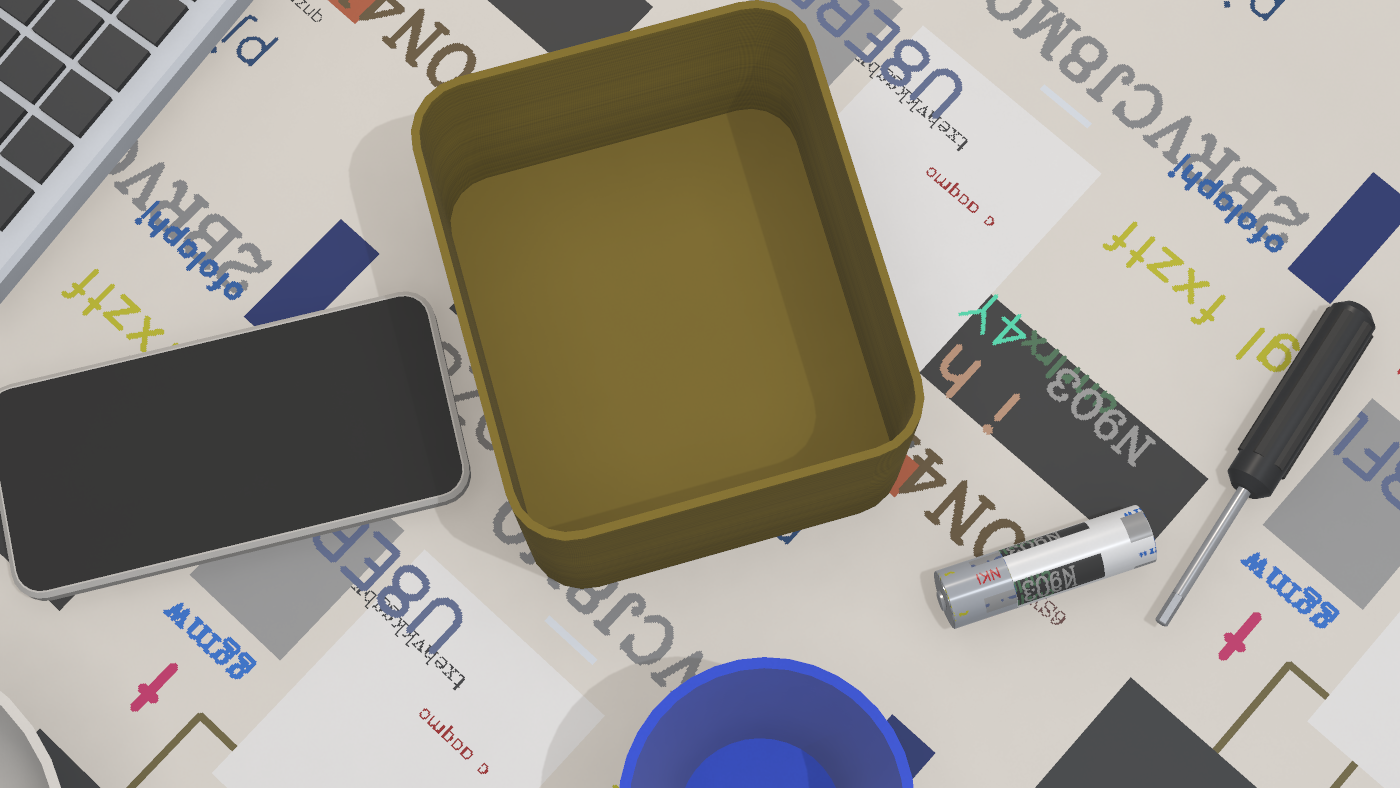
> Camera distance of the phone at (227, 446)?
27.6 in
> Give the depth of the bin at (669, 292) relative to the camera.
28.2 in
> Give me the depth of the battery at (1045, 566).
26.8 in
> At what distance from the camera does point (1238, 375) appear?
28.1 in
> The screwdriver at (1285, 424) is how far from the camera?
27.3 in
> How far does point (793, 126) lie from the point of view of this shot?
28.4 in
